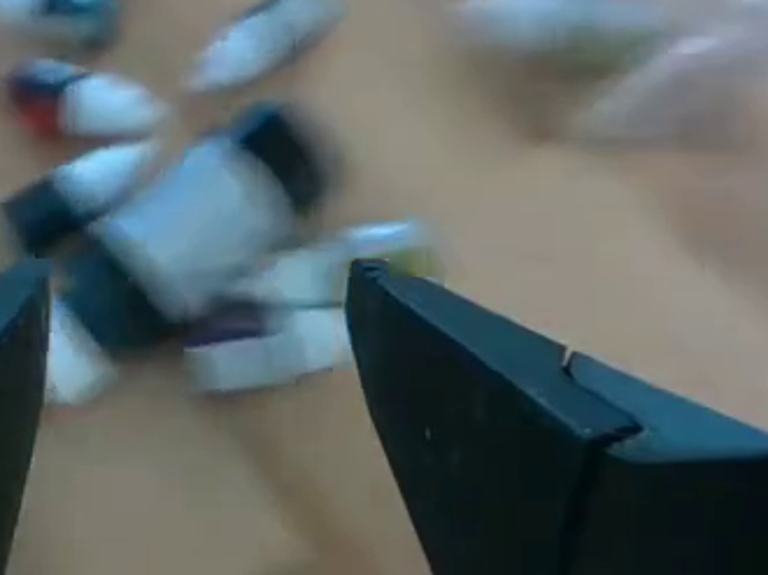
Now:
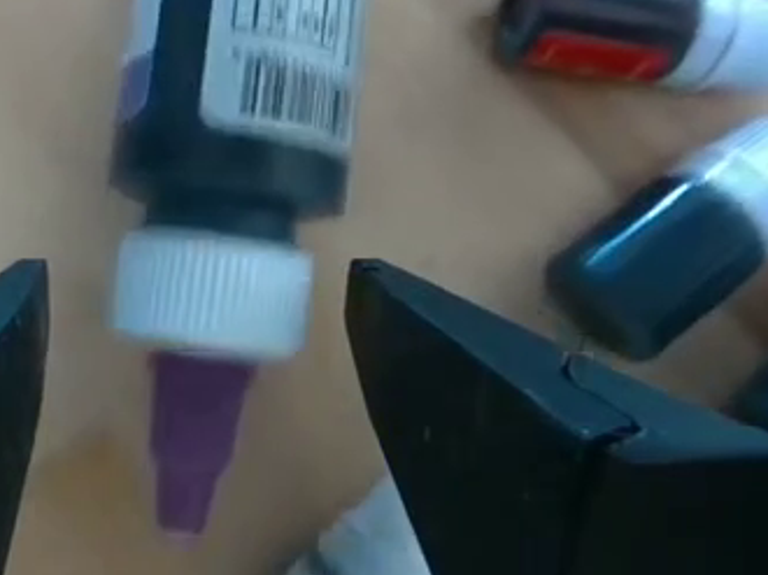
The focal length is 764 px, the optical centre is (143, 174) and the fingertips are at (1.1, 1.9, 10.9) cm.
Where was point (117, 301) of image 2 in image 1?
out of view
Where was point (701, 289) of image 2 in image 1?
[48, 218]
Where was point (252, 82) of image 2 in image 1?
out of view
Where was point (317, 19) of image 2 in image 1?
out of view
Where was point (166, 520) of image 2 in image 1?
out of view
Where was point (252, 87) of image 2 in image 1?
out of view
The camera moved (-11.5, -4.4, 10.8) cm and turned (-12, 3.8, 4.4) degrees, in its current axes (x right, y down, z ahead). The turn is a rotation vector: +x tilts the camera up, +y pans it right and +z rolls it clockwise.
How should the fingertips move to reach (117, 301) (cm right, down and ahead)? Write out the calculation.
Same point in image 1: out of view, so can't triangulate
Estimated depth ~ 10.5 cm
Right of the camera = (x - centre x) * depth / focal length = (117 - 143) * 10.5 / 764 = -0.4 cm
Down from the camera = (y - centre y) * depth / focal length = (301 - 174) * 10.5 / 764 = 1.7 cm
Offset = (right, down, depth) - fingertips = (-0.4, 1.7, 10.5) - (1.1, 1.9, 10.9) = (-1.5, -0.2, -0.4) cm
Would the fingertips close on that exact spot? yes
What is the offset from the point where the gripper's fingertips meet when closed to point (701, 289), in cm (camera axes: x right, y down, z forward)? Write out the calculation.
Same point in image 1: (48, 218)
Lens distortion: small
Without the rotation = (48, 218) rotated by (12, -3.8, -4.4) degrees = (-8, 66)
Parallax in x = -8 - 701 = -709 px
Pixels from centre = -8 - 143 = -151 px
Depth = (focal length * move right - pixels from centre * move ahead) / parallax = (764 * (-11.5) - (-151) * 10.8) / (-709) = (-8786 - (-1630.8)) / (-709) = -7155.2 / (-709) = 10.1 cm
Right of the camera = (x - centre x) * depth / focal length = (701 - 143) * 10.1 / 764 = 7.4 cm
Down from the camera = (y - centre y) * depth / focal length = (289 - 174) * 10.1 / 764 = 1.5 cm
Offset = (right, down, depth) - fingertips = (7.4, 1.5, 10.1) - (1.1, 1.9, 10.9) = (6.3, -0.4, -0.8) cm
Would the fingertips close on that exact spot? no
